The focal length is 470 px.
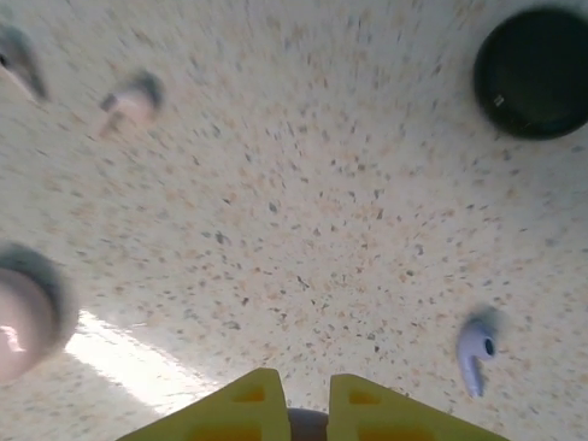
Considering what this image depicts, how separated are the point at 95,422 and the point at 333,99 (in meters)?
0.179

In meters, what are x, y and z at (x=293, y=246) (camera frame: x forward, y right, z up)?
(0.201, 0.000, -0.011)

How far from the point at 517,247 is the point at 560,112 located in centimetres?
5.6

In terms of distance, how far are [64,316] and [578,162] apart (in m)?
0.230

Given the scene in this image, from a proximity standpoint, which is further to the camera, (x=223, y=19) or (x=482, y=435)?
(x=223, y=19)

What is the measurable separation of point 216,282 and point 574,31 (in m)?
0.169

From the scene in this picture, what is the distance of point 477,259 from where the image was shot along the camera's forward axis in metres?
0.194

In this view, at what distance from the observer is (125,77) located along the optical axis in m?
0.204

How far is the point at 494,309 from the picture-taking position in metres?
0.194

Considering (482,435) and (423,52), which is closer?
(482,435)

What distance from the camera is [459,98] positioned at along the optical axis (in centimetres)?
19.1

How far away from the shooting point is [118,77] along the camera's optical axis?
20.5 cm

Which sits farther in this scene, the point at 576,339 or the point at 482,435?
the point at 576,339

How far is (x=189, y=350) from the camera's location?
20.8 cm

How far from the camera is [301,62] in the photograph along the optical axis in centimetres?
19.7

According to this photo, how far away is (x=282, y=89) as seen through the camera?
7.79 inches

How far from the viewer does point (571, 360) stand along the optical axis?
192mm

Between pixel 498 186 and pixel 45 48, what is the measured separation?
203mm

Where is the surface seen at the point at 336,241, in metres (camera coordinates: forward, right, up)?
(0.199, 0.018, -0.009)

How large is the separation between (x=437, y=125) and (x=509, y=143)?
1.17 inches

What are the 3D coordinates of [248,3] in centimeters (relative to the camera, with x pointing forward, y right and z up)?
(19.7, -1.9, 9.1)
